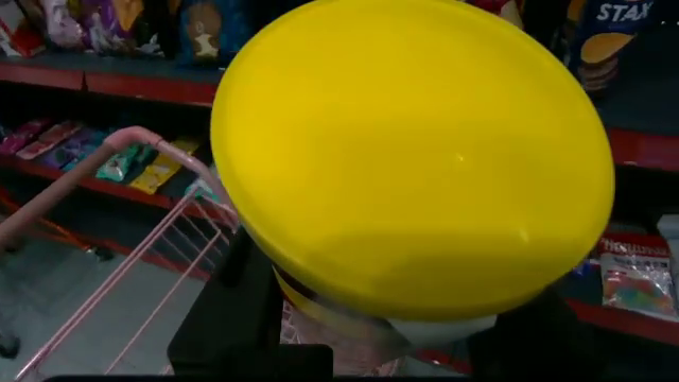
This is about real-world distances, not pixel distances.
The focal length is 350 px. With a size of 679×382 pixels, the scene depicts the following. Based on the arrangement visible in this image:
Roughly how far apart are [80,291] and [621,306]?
6.288ft

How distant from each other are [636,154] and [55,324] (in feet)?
6.41

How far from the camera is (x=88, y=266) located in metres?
1.58

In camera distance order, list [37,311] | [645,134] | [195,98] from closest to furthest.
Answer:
[645,134] → [195,98] → [37,311]

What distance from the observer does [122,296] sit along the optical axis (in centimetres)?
146.1

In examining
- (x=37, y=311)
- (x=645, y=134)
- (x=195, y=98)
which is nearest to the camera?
(x=645, y=134)

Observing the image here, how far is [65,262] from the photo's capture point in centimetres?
161.9

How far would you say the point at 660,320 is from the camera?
66.2 cm

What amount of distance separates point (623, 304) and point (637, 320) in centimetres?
3.8

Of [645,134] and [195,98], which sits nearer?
[645,134]

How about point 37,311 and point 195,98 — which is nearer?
point 195,98

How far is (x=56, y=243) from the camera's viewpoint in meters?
1.69

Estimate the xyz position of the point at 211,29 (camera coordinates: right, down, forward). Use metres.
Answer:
(-0.239, -0.314, 0.631)

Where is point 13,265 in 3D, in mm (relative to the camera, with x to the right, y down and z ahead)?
(-1581, 320, 1651)

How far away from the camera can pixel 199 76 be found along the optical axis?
669 mm

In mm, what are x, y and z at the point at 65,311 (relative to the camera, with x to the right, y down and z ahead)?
(-1187, 482, 1471)

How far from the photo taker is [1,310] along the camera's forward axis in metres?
1.51

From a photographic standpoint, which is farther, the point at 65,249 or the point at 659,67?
the point at 65,249

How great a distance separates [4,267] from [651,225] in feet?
8.16

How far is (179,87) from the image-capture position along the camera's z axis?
26.46 inches

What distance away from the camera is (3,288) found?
1.58 m

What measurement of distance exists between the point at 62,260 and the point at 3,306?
0.27 metres

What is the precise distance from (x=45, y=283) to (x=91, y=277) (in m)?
0.23
